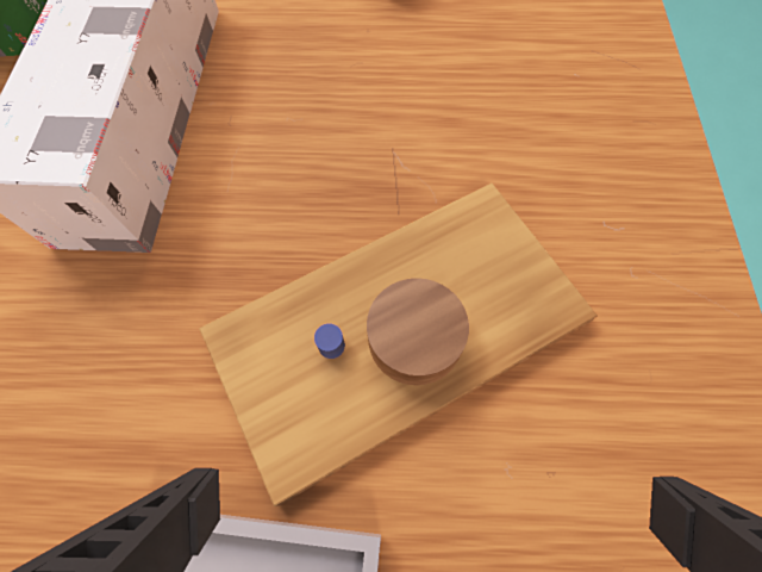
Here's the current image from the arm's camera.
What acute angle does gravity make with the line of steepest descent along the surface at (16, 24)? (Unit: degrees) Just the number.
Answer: 0
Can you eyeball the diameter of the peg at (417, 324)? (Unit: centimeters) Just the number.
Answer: 3.8
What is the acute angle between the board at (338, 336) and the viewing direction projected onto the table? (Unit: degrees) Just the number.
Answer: 63
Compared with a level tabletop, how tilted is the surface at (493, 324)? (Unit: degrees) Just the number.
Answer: 0
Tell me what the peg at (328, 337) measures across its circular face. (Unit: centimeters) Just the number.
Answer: 1.1
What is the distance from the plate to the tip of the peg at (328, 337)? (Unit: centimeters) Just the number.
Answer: 1.1
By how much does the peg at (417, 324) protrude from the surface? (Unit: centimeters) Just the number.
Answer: 1.7
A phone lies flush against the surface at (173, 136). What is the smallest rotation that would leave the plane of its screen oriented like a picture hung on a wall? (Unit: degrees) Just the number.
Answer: 0
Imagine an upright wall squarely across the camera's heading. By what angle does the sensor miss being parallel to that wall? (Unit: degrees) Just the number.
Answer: 66
